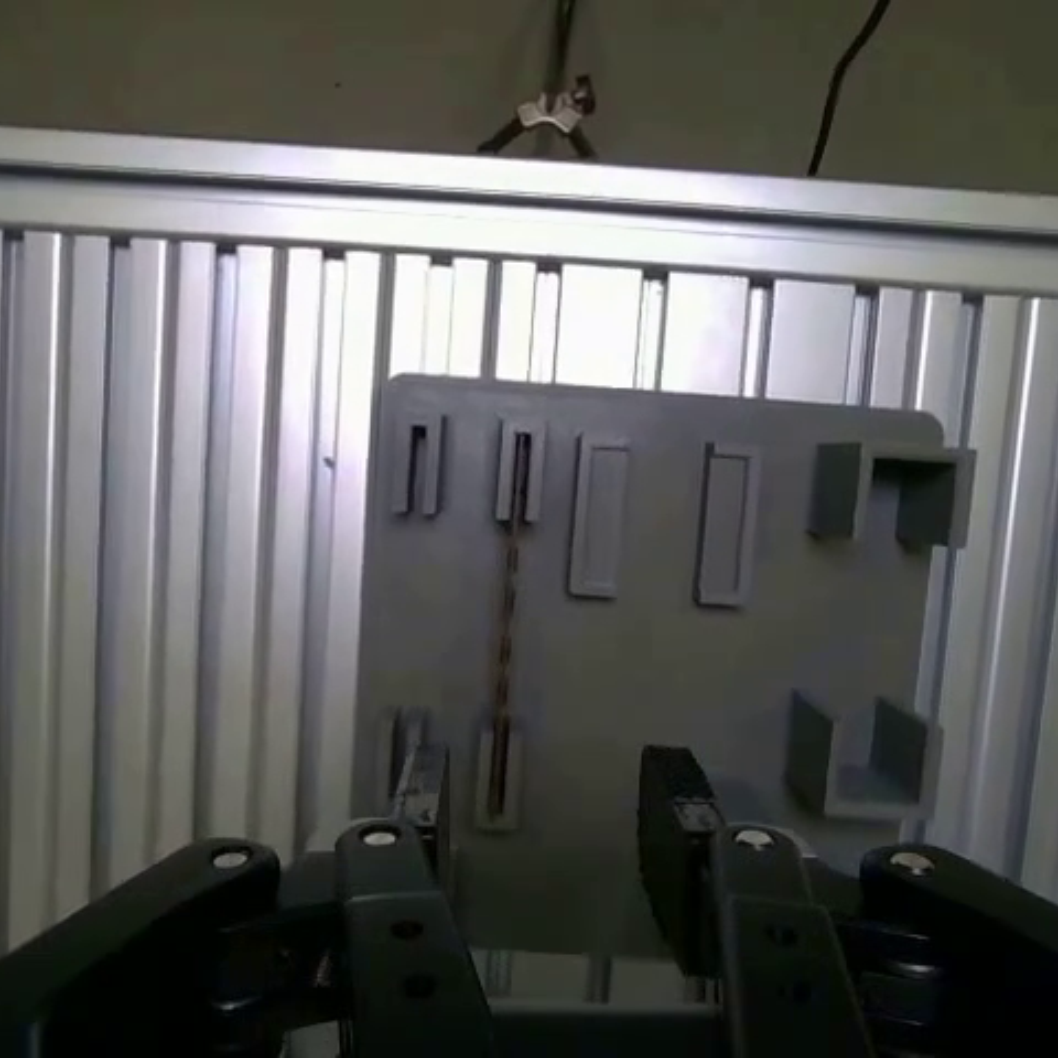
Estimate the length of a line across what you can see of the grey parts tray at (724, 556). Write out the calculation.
True size ≈ 20.6 cm
Edges: (363, 656), (913, 692)
Size in the image = √((913 - 363)² + (692 - 656)²) = 551 px
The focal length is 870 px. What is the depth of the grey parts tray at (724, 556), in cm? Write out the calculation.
Depth = focal length · true size / size in the image = 870 · 20.6 / 551 = 32.5 cm
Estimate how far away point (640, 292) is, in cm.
31.9
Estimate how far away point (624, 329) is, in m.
0.320
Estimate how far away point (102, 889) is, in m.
0.336
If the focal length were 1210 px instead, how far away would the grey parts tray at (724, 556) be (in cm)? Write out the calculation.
Depth = focal length · true size / size in the image = 1210 · 20.6 / 551 = 45.2 cm
